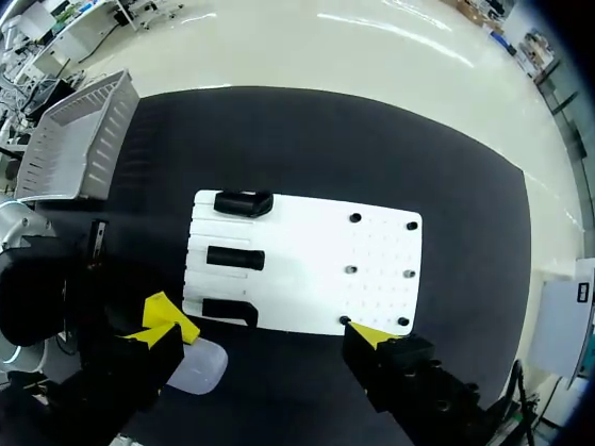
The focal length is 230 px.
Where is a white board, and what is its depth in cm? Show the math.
Location: (302, 292)
Edge pixels: (296, 331), (310, 198)
Apparent size = sqrt((310 - 296)**2 + (331 - 198)**2) = 134 px
Actual size ~ 15.6 cm
Distance = focal length * actual size / apparent size = 230 * 15.6 / 134 = 26.8 cm
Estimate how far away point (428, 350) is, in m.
0.063
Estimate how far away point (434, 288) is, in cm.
24.2
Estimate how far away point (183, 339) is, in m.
0.127
